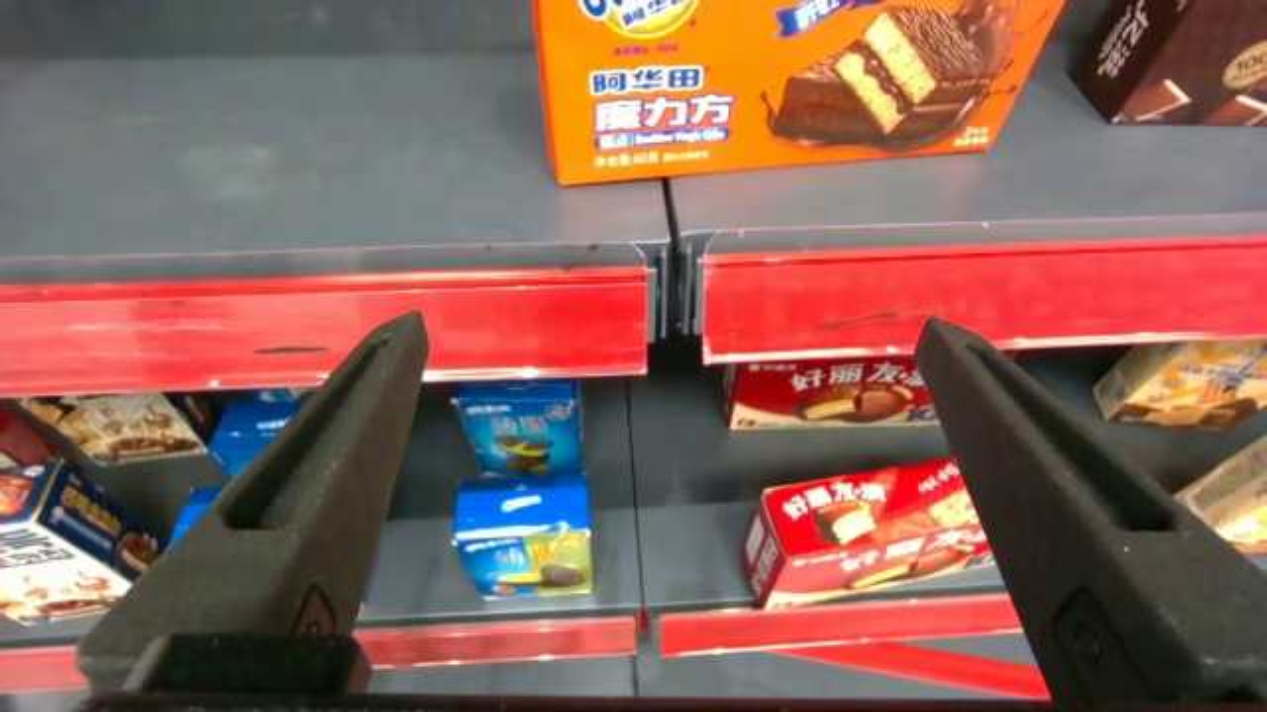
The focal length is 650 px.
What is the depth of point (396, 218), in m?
0.232
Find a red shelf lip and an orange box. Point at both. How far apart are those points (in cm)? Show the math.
Red shelf lip: pixel (824, 303), depth ≈ 23.4 cm
Orange box: pixel (697, 86), depth ≈ 22.0 cm
Offset in the image plane ≈ 8.7 cm
Depth offset = 23.4 - 22.0 = 1.4 cm
Straight-line distance = sqrt(offset in the image plane^2 + depth offset^2) = sqrt(8.7^2 + 1.4^2) = 8.8 cm
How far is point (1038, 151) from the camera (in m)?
0.257
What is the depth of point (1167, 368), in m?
0.573
